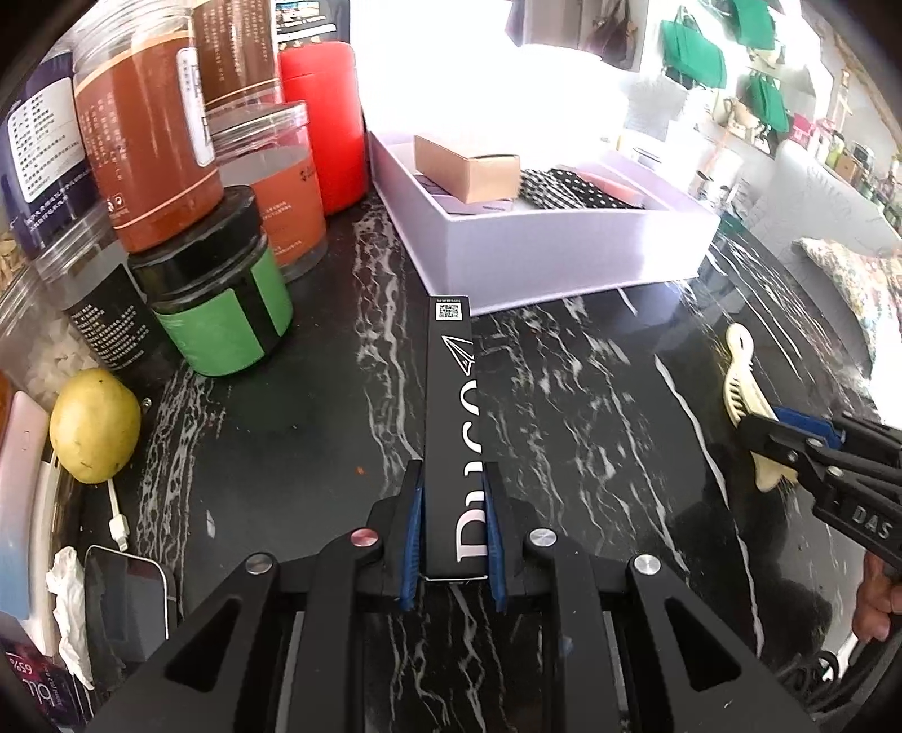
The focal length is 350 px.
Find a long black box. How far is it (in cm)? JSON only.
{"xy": [455, 553], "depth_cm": 9.2}
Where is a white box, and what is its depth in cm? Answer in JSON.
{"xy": [514, 258], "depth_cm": 16.3}
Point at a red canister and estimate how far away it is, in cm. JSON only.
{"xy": [339, 131], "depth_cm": 20.5}
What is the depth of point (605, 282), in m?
0.199
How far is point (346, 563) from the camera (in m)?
0.069
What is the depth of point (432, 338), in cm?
13.8
